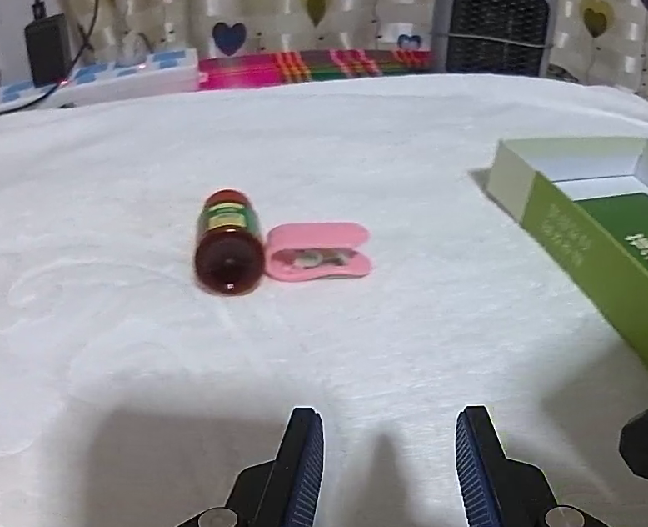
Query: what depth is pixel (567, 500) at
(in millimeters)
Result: I'd estimate 150 mm.
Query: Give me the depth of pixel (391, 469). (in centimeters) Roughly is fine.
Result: It's 16 cm away.
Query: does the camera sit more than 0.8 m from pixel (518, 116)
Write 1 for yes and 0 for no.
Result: 0
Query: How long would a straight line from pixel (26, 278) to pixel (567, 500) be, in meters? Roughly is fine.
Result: My estimate is 0.26 m.
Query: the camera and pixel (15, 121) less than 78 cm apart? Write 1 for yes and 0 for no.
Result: 1
